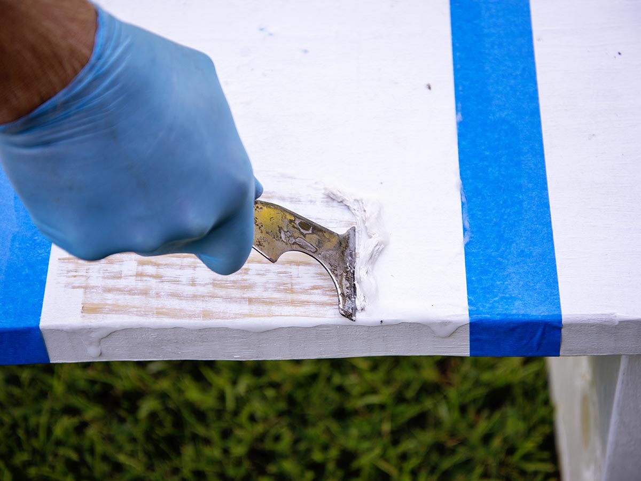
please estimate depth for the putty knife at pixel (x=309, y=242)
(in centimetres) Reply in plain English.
From where the picture was taken, the putty knife at pixel (x=309, y=242) is about 53.0 cm away.
